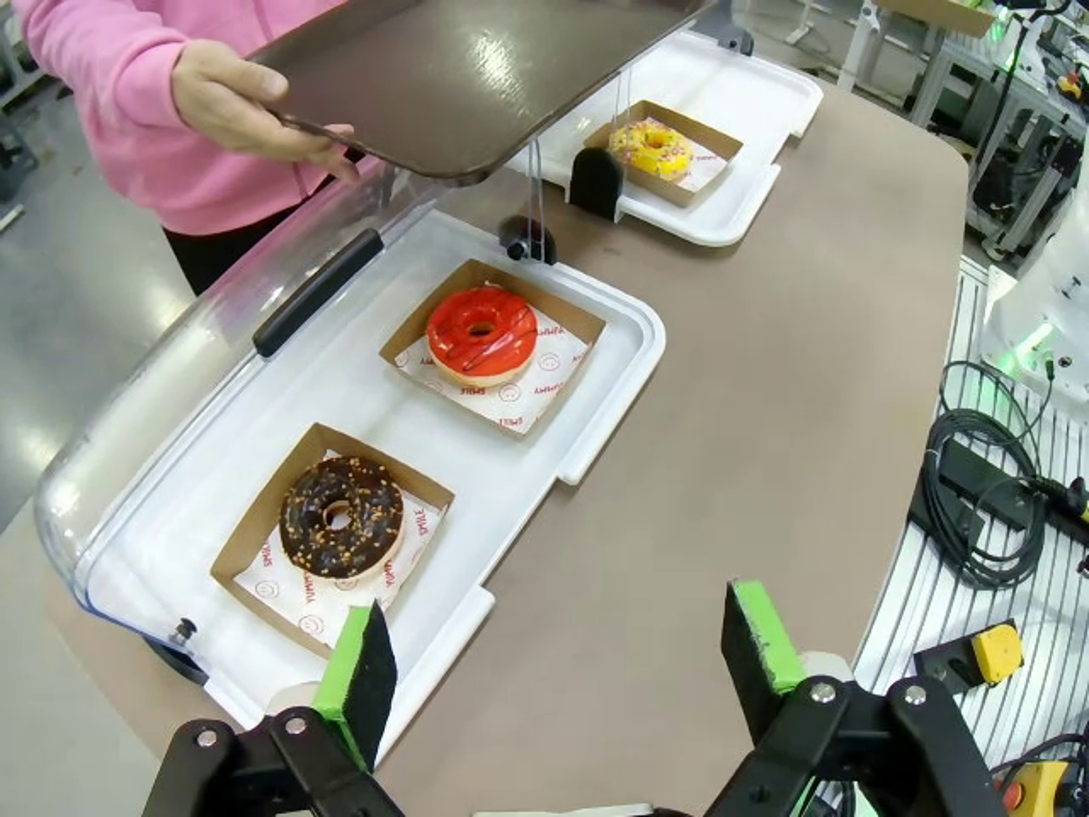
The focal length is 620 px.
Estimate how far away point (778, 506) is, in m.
0.463
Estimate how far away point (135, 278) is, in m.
1.787
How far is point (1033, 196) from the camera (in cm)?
168.4
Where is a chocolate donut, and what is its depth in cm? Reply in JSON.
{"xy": [342, 511], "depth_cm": 41.9}
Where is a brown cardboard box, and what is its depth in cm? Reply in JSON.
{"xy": [259, 523], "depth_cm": 41.7}
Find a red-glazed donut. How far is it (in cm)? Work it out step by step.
Position in the image: (482, 331)
Opposite edges: (427, 336), (536, 336)
Apparent size = 536 − 427 = 109 px
True size ≈ 8.9 cm
Depth = focal length × true size ÷ apparent size = 620 × 8.9 ÷ 109 = 50.6 cm
